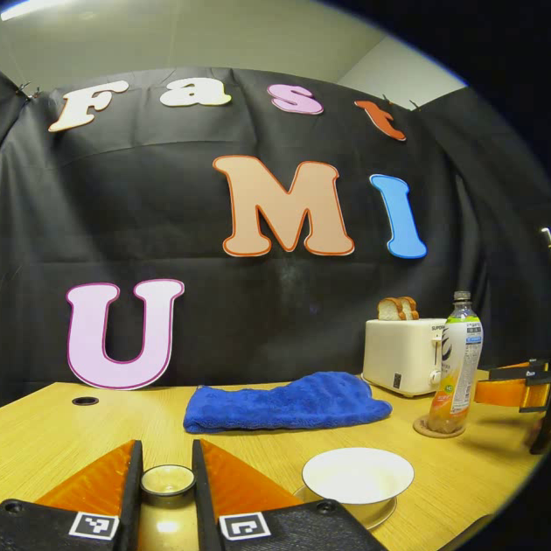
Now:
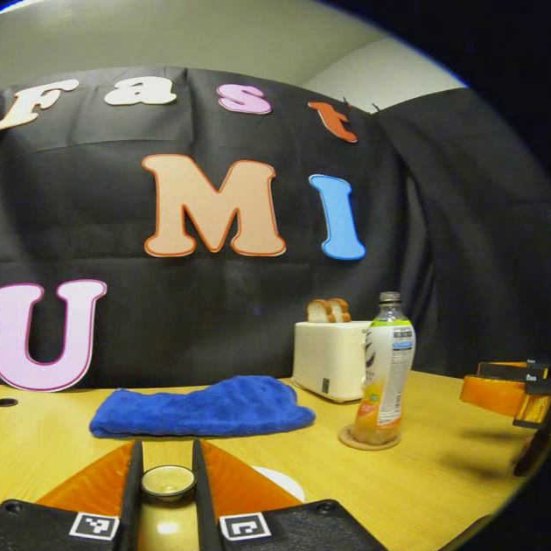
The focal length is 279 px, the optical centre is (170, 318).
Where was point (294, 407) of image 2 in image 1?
[371, 400]
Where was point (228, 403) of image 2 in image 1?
[314, 397]
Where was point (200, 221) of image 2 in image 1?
[274, 221]
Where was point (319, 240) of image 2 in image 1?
[384, 240]
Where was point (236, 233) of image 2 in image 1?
[308, 233]
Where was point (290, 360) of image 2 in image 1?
[361, 357]
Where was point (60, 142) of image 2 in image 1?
[124, 143]
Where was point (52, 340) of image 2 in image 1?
[130, 339]
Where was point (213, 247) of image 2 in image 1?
[288, 246]
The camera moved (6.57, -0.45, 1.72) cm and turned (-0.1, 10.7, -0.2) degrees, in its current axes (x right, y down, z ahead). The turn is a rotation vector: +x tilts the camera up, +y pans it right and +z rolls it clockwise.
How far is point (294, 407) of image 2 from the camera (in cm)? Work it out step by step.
Match in image 1: (371, 400)
Lens distortion: too large to triangulate
Depth ≈ 41.7 cm
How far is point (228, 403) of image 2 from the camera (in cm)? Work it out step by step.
Match in image 1: (314, 397)
Lens distortion: too large to triangulate
Depth ≈ 42.5 cm
